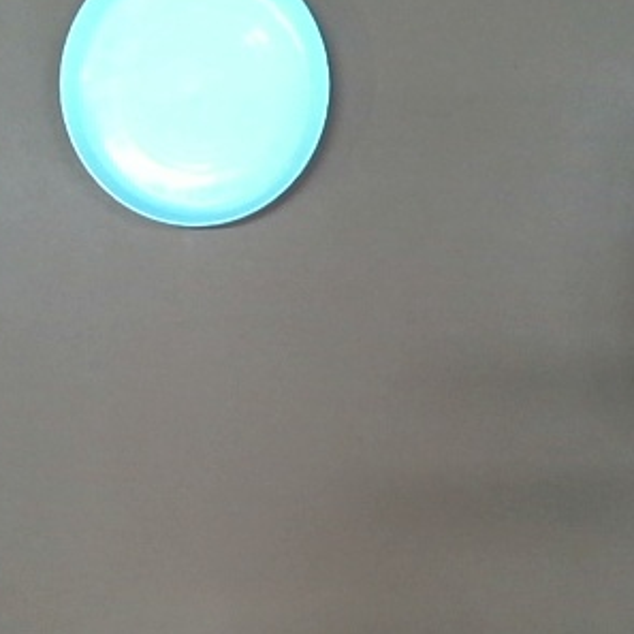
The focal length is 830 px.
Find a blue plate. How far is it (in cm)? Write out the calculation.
Location: (197, 84)
Endpoints: (60, 84), (329, 84)
Apparent size = 329 − 60 = 269 px
Real size ≈ 18.5 cm
Distance from the camera = focal length × real size / apparent size = 830 × 18.5 / 269 = 57.1 cm
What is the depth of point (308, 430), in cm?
61.9
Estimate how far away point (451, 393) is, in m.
0.612
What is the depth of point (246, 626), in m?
0.648
